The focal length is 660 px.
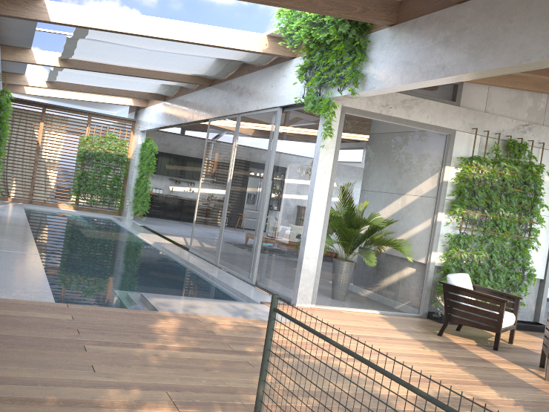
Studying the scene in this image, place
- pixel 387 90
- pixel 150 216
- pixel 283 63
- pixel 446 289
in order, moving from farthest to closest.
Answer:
1. pixel 150 216
2. pixel 283 63
3. pixel 446 289
4. pixel 387 90

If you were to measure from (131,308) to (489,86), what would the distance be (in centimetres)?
588

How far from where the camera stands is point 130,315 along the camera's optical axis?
636cm

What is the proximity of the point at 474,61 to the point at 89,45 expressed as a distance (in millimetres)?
7259

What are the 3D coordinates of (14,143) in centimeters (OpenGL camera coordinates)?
(-792, 190, -1959)

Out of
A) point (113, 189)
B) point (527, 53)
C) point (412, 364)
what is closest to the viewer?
point (527, 53)

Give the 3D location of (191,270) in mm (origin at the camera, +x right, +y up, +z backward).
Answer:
(-1401, -1082, -10983)

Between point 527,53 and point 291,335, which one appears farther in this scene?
point 291,335

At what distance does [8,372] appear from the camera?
4090 mm

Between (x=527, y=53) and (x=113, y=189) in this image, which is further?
(x=113, y=189)

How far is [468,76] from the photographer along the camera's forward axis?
20.1 feet

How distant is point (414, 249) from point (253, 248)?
2.45 m

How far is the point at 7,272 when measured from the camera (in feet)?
24.9

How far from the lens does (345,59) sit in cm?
769

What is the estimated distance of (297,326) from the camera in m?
7.19

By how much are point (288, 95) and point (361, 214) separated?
216 centimetres

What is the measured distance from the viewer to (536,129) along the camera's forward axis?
9.81m

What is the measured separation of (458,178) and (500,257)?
133 cm

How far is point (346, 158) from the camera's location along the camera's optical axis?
8.72 m

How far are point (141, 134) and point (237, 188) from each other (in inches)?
384

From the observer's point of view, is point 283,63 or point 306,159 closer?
point 306,159

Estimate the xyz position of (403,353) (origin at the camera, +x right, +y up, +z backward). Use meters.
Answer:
(1.29, -1.48, -6.69)

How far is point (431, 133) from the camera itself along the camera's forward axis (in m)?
9.20
